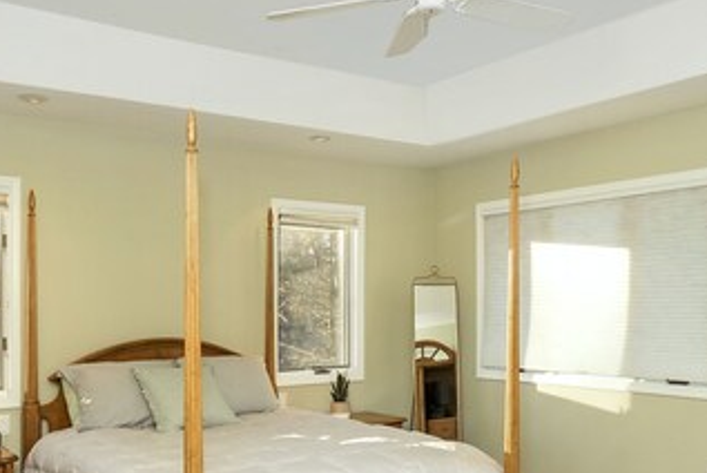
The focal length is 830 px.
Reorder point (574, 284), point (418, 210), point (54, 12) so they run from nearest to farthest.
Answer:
point (54, 12), point (574, 284), point (418, 210)

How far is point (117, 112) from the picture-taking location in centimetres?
457

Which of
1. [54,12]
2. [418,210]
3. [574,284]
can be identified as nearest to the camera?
[54,12]

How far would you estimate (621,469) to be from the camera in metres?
4.84

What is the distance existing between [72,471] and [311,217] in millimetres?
2639

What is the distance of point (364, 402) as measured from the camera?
592 cm

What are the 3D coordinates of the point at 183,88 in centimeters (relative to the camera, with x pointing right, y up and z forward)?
(-91, 79, 456)

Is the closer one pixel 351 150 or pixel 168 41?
pixel 168 41

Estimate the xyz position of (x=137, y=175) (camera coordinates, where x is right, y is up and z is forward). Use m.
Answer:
(-1.29, 0.36, 5.00)

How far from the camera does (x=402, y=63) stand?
505 cm

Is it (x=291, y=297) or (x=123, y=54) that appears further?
(x=291, y=297)

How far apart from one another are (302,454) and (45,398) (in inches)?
71.7

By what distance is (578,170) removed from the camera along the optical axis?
524 centimetres

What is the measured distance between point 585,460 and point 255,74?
10.1 feet

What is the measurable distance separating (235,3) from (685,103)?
244 cm

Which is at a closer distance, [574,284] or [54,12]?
[54,12]

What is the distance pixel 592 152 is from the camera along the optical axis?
5.17m

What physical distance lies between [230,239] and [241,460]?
2.20 meters

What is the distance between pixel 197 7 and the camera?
13.4ft

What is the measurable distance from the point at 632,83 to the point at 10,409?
3.71 metres

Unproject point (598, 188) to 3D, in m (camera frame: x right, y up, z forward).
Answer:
(1.51, 0.29, 5.11)

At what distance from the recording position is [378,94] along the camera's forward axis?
540 cm

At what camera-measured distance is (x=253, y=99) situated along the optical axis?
4.82m
